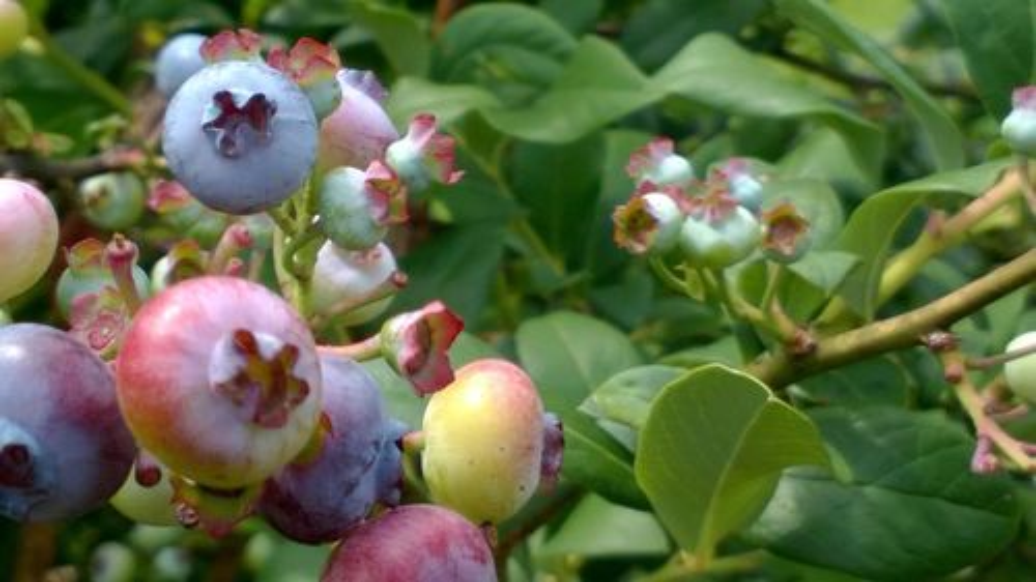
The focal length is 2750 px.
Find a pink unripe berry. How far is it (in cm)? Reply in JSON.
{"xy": [483, 442], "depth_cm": 20.6}
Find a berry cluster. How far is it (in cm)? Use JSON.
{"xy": [705, 212], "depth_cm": 25.2}
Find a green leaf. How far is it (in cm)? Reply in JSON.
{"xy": [891, 500], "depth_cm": 27.1}
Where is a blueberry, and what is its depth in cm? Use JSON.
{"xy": [338, 462], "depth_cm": 20.0}
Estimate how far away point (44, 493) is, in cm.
19.9
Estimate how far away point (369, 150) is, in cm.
21.9
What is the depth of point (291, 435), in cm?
19.0
